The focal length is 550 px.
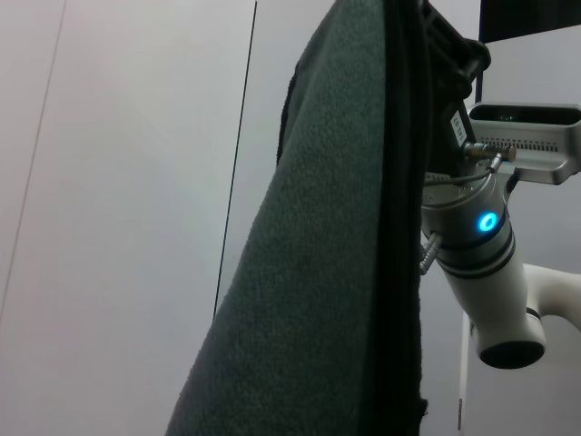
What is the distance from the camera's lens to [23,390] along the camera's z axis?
57.5 centimetres

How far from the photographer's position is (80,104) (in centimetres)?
64.6

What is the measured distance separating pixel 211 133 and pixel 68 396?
0.438 meters

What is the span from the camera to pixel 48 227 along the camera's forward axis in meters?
0.605

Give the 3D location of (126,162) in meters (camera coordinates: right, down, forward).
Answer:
(-0.202, -0.075, 0.712)

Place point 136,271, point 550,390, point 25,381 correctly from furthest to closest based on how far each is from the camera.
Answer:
1. point 550,390
2. point 136,271
3. point 25,381

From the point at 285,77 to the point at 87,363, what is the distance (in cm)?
55.9

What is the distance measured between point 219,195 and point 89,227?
27.5 centimetres

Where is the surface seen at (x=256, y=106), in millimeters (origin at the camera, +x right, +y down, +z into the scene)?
(-48, -196, 951)

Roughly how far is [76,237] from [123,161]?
0.122 m

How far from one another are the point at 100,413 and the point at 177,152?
363 mm

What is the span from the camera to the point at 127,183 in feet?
2.339

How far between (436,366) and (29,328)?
1.721 ft

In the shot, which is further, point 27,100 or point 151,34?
point 151,34

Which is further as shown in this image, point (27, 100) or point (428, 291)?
point (428, 291)

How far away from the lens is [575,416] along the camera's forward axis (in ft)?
3.872

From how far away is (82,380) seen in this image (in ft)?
2.119

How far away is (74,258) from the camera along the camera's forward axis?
63.8cm

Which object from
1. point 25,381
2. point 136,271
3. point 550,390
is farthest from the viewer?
point 550,390

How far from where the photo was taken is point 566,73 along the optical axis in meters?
1.419

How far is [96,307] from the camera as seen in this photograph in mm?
666

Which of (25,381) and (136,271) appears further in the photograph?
(136,271)

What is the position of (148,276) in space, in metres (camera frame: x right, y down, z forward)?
(-0.184, 0.076, 0.748)
